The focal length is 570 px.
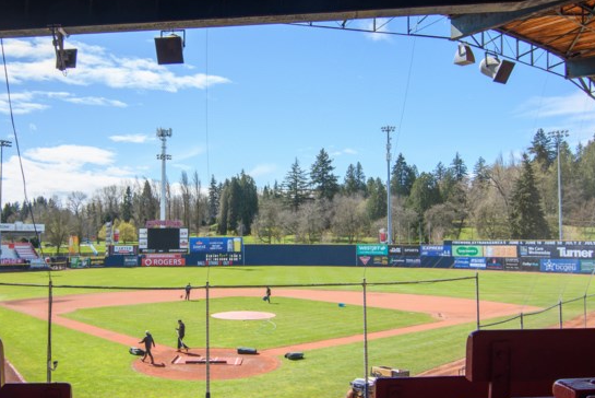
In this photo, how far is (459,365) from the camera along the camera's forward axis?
60.5 ft

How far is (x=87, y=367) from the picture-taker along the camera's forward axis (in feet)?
60.5

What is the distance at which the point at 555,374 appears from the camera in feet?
9.13

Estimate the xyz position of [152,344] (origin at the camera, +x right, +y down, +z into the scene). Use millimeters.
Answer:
(-5234, 5221, 20028)

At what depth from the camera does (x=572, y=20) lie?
14.5 meters

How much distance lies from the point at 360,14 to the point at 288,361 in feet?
43.0

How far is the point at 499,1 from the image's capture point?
10165mm

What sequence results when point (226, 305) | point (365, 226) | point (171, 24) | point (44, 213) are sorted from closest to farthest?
1. point (171, 24)
2. point (226, 305)
3. point (44, 213)
4. point (365, 226)

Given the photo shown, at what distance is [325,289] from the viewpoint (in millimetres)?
40511

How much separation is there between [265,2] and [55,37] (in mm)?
4104

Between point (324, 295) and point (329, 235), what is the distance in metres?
40.9

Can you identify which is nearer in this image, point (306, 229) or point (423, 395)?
point (423, 395)

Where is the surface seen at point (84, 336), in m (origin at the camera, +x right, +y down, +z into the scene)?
(-9.19, 5.91, 23.70)

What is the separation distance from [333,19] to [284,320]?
1946 centimetres

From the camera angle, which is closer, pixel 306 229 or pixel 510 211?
pixel 510 211

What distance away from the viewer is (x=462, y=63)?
15.6 meters

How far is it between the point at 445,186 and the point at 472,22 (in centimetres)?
6901

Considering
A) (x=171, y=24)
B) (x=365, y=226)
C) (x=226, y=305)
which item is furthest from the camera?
(x=365, y=226)

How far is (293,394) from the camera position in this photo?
16.1 metres

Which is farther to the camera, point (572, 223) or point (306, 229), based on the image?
point (306, 229)

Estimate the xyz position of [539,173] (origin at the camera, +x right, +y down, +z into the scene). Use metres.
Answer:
(24.39, -2.71, 61.72)

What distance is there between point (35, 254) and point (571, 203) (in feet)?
156

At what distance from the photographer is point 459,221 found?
235ft
